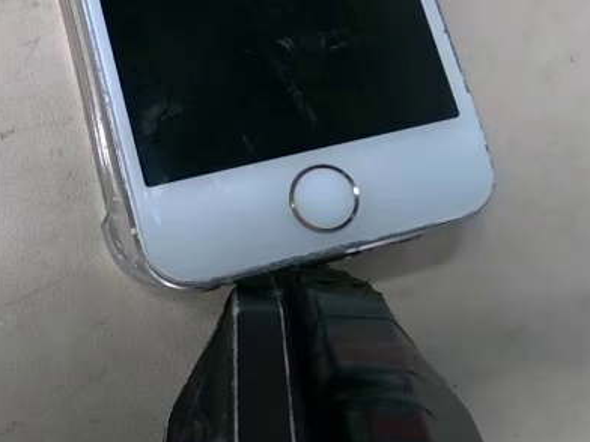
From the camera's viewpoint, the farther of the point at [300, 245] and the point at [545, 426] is the point at [545, 426].
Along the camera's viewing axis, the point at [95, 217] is 0.096 m out.
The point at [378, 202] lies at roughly 0.091 m from the camera.
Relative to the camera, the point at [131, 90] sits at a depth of 0.085 m.
